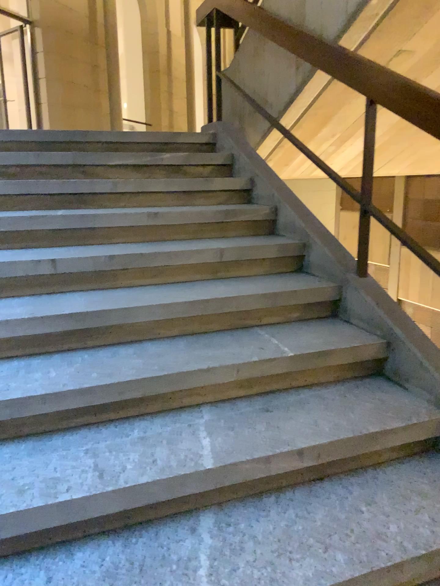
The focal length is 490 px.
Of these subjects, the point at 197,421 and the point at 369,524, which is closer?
the point at 369,524

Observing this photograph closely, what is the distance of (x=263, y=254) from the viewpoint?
7.58 feet

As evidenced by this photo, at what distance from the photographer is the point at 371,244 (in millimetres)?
2035

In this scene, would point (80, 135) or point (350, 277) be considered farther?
point (80, 135)

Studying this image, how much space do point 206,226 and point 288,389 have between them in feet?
3.58

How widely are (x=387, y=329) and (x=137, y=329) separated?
963mm

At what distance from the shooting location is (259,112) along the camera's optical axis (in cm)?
287

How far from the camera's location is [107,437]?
4.82 feet

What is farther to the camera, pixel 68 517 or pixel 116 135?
pixel 116 135

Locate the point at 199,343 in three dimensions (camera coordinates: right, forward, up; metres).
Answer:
(-0.07, 1.85, -0.22)

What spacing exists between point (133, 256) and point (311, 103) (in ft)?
4.85

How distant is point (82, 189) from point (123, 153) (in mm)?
474

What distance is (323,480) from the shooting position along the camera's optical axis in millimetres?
1490

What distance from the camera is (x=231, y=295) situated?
198 centimetres

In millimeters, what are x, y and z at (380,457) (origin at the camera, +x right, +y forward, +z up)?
(523, 1579, -556)

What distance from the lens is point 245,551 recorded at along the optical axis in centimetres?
121

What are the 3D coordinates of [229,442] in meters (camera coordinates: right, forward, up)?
(0.03, 1.43, -0.46)

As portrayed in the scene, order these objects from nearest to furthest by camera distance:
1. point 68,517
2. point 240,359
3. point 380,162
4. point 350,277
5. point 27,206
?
point 68,517, point 240,359, point 350,277, point 27,206, point 380,162

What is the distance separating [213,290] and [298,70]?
1452 mm

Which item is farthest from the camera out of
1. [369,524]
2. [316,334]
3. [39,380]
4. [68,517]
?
[316,334]

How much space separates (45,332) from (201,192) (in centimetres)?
143

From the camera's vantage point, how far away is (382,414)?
1580 mm

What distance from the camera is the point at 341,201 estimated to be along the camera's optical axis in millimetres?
2330
